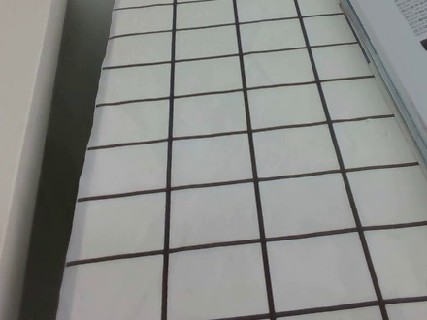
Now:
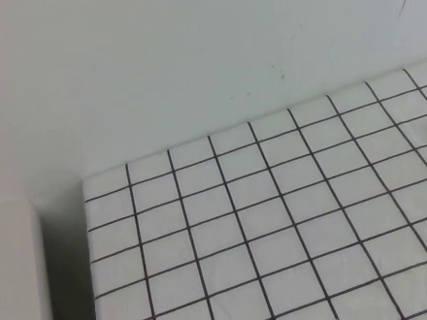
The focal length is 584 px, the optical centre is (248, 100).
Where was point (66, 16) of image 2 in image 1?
out of view
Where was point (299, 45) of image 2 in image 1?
out of view
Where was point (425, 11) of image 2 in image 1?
out of view
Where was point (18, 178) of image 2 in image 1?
out of view
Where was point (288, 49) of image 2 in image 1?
out of view
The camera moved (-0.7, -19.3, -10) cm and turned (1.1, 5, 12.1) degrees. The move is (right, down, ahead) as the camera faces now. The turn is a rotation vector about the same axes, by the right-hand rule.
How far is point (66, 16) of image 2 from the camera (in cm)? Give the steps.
Match in image 1: out of view, so can't triangulate
Depth ≈ 52.3 cm
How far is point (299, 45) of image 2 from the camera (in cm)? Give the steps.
Match in image 1: out of view, so can't triangulate
Depth ≈ 63.5 cm
